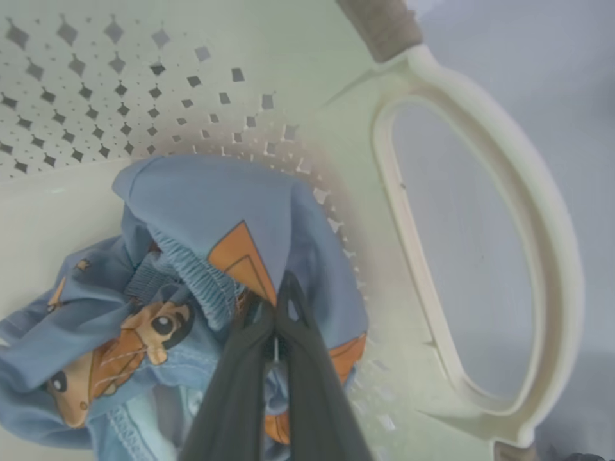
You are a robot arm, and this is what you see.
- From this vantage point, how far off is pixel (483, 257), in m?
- 0.343 meters.
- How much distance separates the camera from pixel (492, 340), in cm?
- 34.1 centimeters.
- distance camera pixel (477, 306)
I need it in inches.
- 13.1 inches.
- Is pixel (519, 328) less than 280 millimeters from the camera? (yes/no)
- No.
